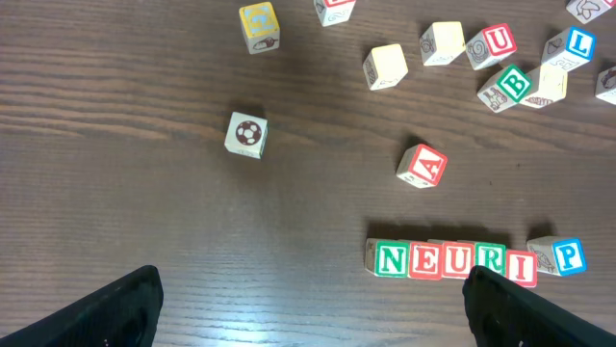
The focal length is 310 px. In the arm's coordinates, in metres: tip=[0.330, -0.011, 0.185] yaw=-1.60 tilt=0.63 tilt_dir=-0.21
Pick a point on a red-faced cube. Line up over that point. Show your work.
Red-faced cube: at (521, 259)
Going straight down, the gripper lands at: (280, 245)
Error right in the image ≈ 0.213 m
Error up in the image ≈ -0.011 m
Image right, in the arm's axes = (cos(yaw), sin(yaw)) = (cos(-1.60), sin(-1.60)) = (-0.029, -1.000)
Image up, in the arm's axes = (-sin(yaw), cos(yaw)) = (1.000, -0.029)
Move = error right × image right + error up × image up = 0.213 × (-0.029, -1.000) + (-0.011) × (1.000, -0.029) = (-0.017, -0.213) m
Target = tip + move = (0.330, -0.011) + (-0.017, -0.213) = (0.313, -0.224) m
Length of the move = √((-0.017)² + (-0.213)²) = 0.214 m
Lined up before moving (within 0.02 m)? 0.214 ≥ 0.02, so no
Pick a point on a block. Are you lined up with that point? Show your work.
Block: at (268, 37)
Going straight down, the gripper lands at: (280, 245)
Error right in the image ≈ -0.016 m
Error up in the image ≈ 0.186 m
Image right, in the arm's axes = (cos(yaw), sin(yaw)) = (cos(-1.60), sin(-1.60)) = (-0.029, -1.000)
Image up, in the arm's axes = (-sin(yaw), cos(yaw)) = (1.000, -0.029)
Move = error right × image right + error up × image up = -0.016 × (-0.029, -1.000) + 0.186 × (1.000, -0.029) = (0.186, 0.011) m
Target = tip + move = (0.330, -0.011) + (0.186, 0.011) = (0.516, 0.000) m
Length of the move = √(0.186² + 0.011²) = 0.186 m
Lined up (within 0.02 m)? 0.186 ≥ 0.02, so no
